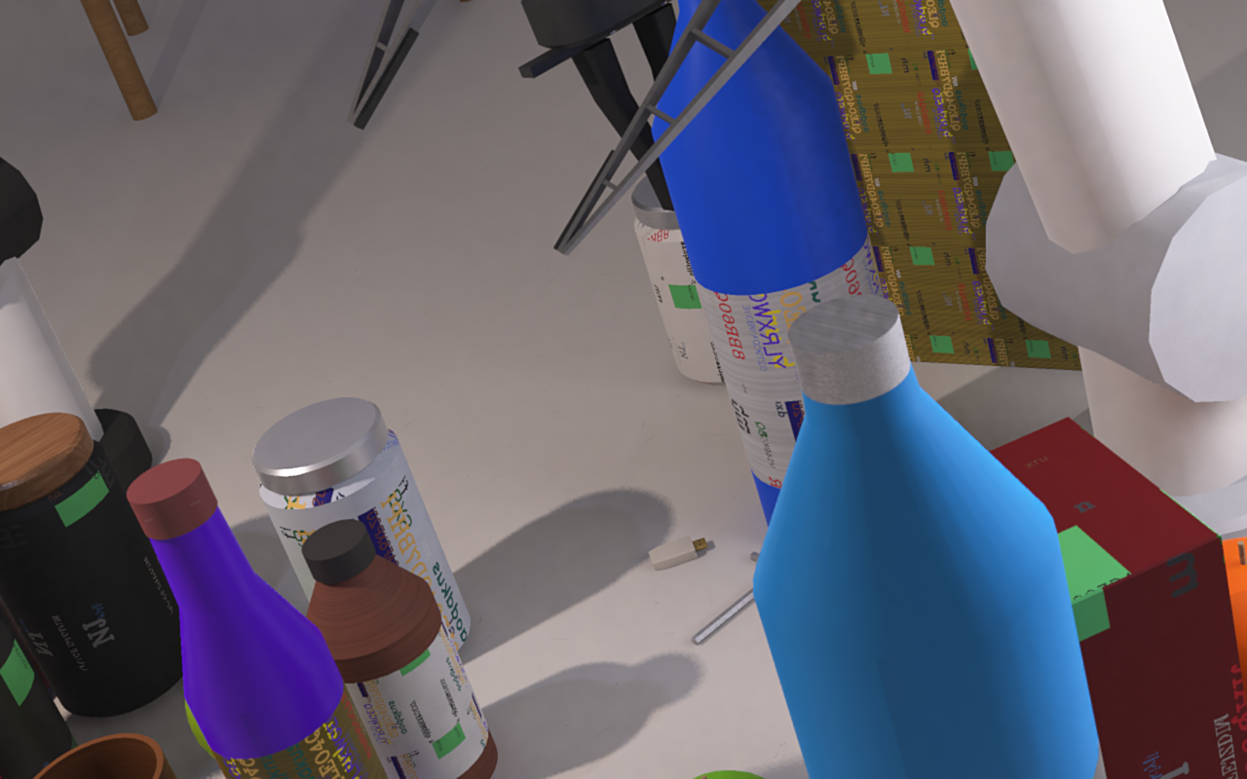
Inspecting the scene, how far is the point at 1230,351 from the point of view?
771 mm

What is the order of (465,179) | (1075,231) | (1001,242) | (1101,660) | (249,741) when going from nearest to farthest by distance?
(1101,660) → (249,741) → (1075,231) → (1001,242) → (465,179)

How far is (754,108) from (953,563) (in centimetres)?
37.6

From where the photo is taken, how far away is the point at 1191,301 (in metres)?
0.751

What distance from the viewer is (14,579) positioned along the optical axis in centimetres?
93.1

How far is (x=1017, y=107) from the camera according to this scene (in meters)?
0.737

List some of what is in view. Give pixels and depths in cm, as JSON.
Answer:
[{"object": "bottle", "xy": [396, 659], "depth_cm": 79.5}, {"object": "plug", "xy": [676, 552], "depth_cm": 95.3}]

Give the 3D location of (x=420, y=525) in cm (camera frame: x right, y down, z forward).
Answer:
(-10.2, 6.8, 90.6)

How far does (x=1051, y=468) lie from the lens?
0.636m

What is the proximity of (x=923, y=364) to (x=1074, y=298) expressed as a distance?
27.6 cm

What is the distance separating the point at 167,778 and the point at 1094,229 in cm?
46.8

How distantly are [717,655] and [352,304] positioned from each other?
583 millimetres

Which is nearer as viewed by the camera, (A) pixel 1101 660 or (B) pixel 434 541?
(A) pixel 1101 660

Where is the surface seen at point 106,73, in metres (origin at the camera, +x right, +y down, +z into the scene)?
(-0.620, -0.379, 2.158)

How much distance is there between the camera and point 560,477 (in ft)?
3.492

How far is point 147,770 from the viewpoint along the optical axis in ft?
2.718

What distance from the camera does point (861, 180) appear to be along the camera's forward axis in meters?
1.010

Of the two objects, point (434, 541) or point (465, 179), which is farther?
point (465, 179)
